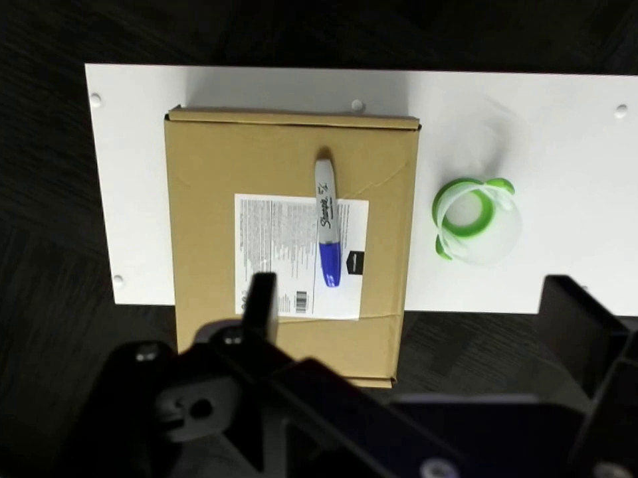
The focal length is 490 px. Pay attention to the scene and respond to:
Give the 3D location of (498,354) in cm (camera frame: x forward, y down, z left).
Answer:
(136.5, 32.5, -50.2)

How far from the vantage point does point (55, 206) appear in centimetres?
122.6

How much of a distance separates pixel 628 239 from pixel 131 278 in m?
0.628

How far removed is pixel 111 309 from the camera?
4.330 feet

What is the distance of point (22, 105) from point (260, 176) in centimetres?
94.4

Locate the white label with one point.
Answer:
(282, 265)

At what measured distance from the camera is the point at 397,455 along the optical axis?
0.072 meters

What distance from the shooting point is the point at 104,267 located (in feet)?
4.200

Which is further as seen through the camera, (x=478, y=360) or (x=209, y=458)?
(x=209, y=458)

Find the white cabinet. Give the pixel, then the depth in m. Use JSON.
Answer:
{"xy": [608, 212], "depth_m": 0.596}

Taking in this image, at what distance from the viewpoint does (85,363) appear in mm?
1375

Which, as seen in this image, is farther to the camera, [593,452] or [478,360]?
[478,360]

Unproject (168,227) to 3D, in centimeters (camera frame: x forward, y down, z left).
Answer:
(60.3, -1.4, 18.6)

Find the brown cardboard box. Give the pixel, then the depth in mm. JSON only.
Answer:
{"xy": [388, 252], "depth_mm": 520}

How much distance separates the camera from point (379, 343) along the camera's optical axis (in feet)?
1.812

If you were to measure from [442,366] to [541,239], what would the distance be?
0.857m

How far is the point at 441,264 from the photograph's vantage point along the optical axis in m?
0.618

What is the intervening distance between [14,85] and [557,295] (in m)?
1.308

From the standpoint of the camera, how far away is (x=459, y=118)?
55.9 cm

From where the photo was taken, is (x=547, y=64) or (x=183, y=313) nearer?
(x=183, y=313)
